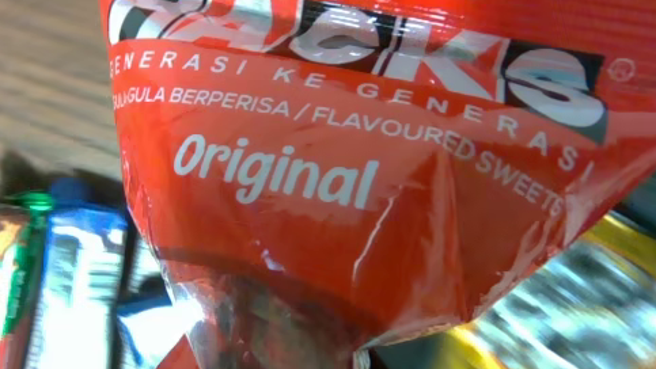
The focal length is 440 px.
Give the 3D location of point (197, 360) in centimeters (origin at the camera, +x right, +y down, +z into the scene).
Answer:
(-2.2, 2.9, 7.0)

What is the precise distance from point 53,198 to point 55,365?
0.082 meters

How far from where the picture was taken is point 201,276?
72 millimetres

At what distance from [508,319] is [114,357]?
0.634 feet

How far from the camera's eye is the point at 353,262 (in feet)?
0.242

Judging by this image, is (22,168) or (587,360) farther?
(22,168)

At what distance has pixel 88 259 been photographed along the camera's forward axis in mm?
189

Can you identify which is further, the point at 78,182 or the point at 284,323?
the point at 78,182

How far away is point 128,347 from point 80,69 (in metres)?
0.141

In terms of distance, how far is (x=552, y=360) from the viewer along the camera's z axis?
18.2 centimetres

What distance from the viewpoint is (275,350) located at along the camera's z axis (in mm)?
69

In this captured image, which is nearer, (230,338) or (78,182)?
(230,338)

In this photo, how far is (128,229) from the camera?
0.207 metres

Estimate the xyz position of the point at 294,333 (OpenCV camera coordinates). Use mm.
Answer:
(-6, 24, 70)

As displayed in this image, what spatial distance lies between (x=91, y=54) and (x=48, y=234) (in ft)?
0.273

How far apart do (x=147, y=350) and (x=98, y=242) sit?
5.5cm

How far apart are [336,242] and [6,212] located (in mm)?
186

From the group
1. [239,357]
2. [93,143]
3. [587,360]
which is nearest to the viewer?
[239,357]

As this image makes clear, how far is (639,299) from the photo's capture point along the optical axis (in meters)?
0.181

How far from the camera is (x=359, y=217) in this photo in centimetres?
7.4

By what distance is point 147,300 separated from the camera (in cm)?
20.1

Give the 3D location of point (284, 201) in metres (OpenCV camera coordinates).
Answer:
(-0.007, 0.003, 0.074)

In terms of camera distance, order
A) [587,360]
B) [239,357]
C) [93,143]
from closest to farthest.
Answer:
[239,357], [587,360], [93,143]
